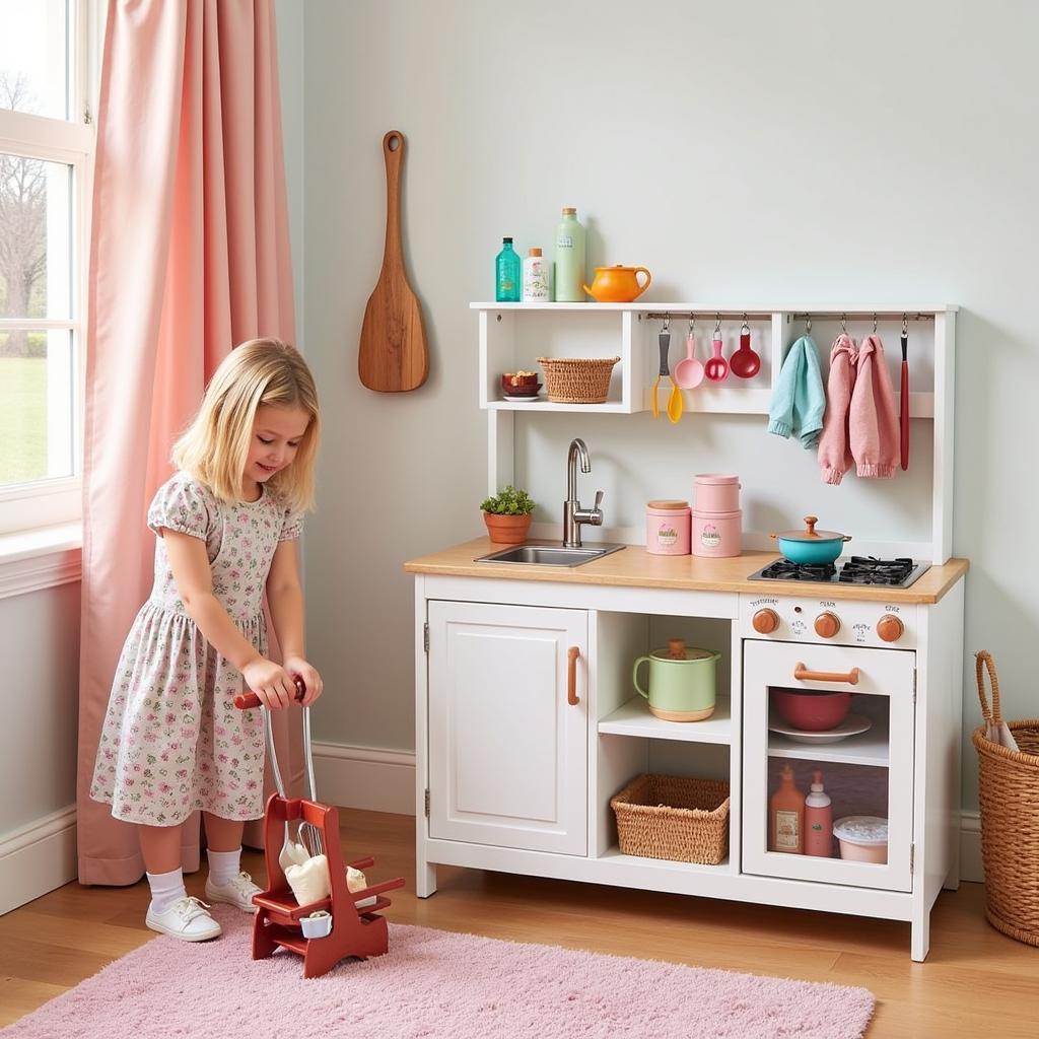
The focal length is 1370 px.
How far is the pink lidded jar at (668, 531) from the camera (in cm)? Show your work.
Opposite edges: (668, 500), (668, 555)
Real span ≈ 12.6 cm
Apparent span = 555 - 500 = 55 px
Depth = focal length × real span / apparent span = 1370 × 12.6 / 55 = 313.9 cm
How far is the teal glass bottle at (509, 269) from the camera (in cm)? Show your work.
Opposite edges: (508, 236), (508, 302)
Real span ≈ 15.9 cm
Apparent span = 302 - 236 = 66 px
Depth = focal length × real span / apparent span = 1370 × 15.9 / 66 = 330.0 cm
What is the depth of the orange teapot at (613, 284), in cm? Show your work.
Opposite edges: (583, 285), (650, 285)
Real span ≈ 15.5 cm
Apparent span = 650 - 583 = 67 px
Depth = focal length × real span / apparent span = 1370 × 15.5 / 67 = 316.9 cm
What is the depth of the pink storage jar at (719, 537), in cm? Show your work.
Opposite edges: (691, 534), (741, 534)
Real span ≈ 11.4 cm
Apparent span = 741 - 691 = 50 px
Depth = focal length × real span / apparent span = 1370 × 11.4 / 50 = 312.4 cm
